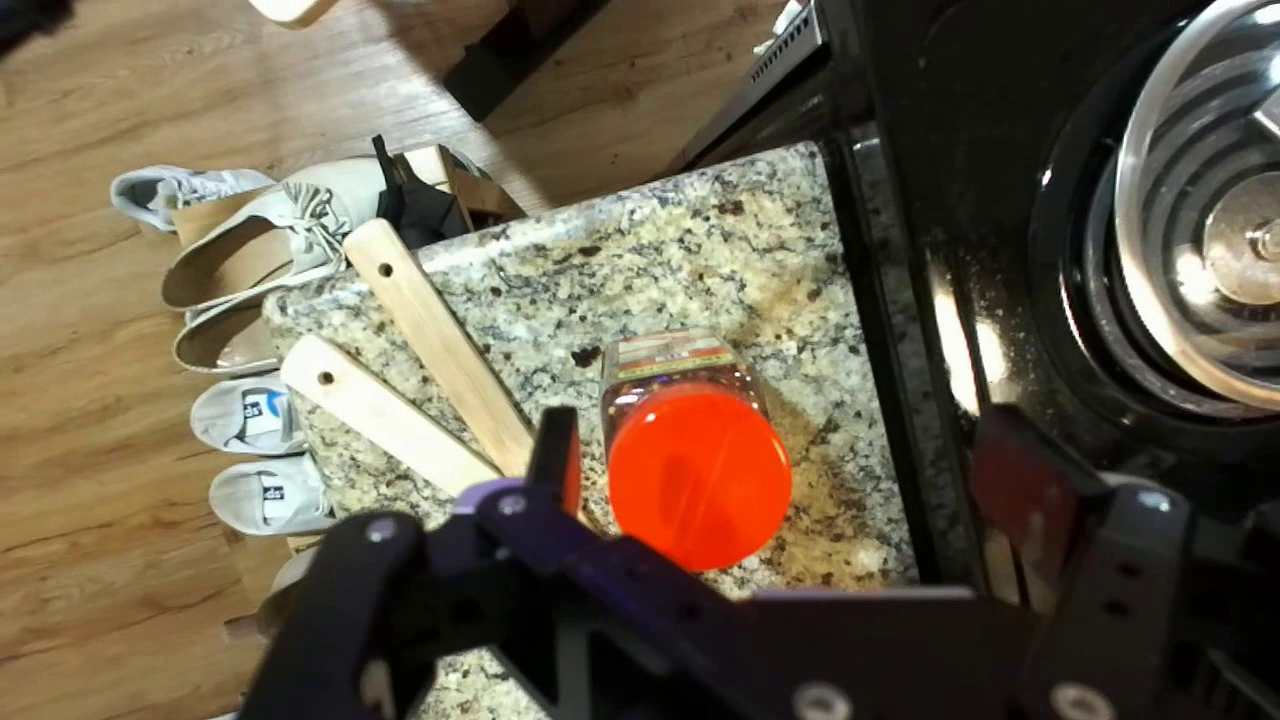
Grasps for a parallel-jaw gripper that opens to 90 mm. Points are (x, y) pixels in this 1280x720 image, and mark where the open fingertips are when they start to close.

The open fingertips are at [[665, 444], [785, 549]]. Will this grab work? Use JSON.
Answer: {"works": false, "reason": "finger_hits_object"}

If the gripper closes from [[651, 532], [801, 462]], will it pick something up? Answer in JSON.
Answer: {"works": true}

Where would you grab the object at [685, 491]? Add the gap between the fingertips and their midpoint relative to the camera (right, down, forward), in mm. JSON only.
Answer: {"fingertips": [[581, 489], [801, 408]], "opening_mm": 79, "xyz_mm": [16, 29, 246]}

